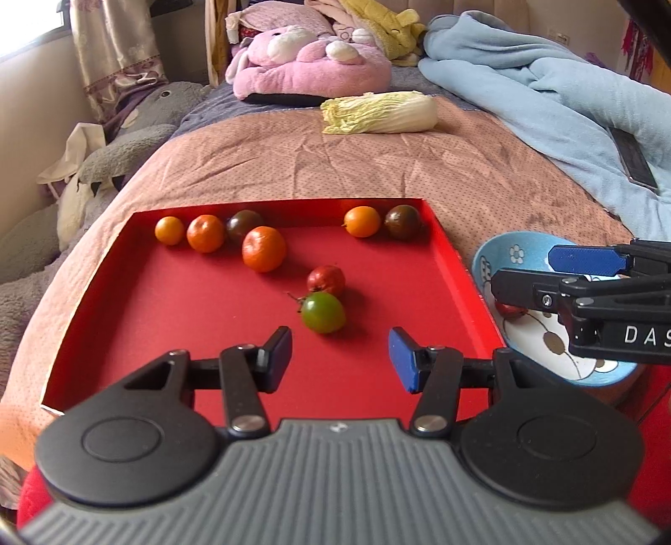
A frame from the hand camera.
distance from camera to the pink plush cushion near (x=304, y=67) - 0.562 m
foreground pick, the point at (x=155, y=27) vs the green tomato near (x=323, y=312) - The green tomato near (x=323, y=312)
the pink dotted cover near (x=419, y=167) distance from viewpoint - 0.427 m
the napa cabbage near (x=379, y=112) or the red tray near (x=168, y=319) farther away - The napa cabbage
